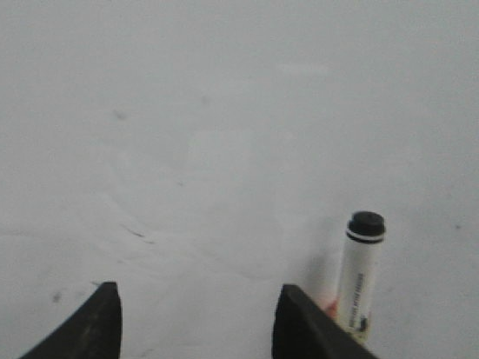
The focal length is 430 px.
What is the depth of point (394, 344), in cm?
24.9
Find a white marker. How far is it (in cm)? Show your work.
Pixel: (366, 230)
Opposite edges: (341, 273), (375, 278)
Span in pixels = √((375 - 341)² + (278 - 273)²) = 34 px
True span ≈ 1.6 cm
Distance from the camera = focal length · true span / span in pixels = 430 · 1.6 / 34 = 20.2 cm
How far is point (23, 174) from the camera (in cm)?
15.3
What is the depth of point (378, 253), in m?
0.200
